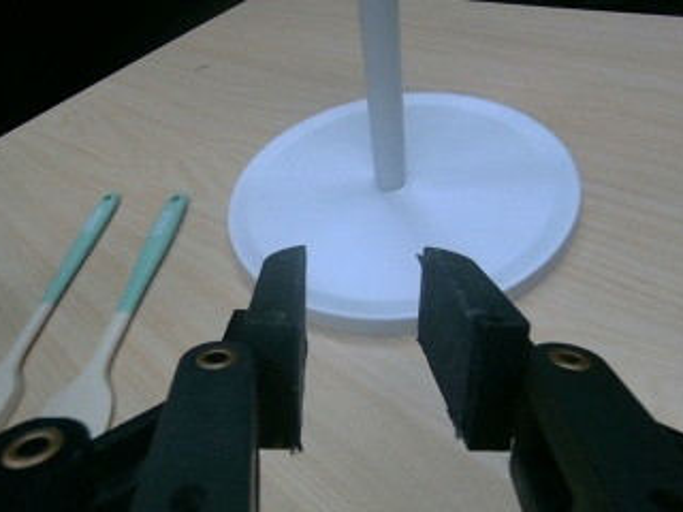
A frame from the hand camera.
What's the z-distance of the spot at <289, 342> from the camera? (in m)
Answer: 0.072 m
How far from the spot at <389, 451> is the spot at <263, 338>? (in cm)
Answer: 13.9 cm
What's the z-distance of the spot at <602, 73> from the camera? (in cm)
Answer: 35.2 cm
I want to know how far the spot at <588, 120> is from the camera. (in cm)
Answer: 31.5 cm
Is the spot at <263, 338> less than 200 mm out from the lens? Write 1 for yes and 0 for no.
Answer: 1
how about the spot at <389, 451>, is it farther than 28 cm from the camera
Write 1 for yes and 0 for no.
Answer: 0
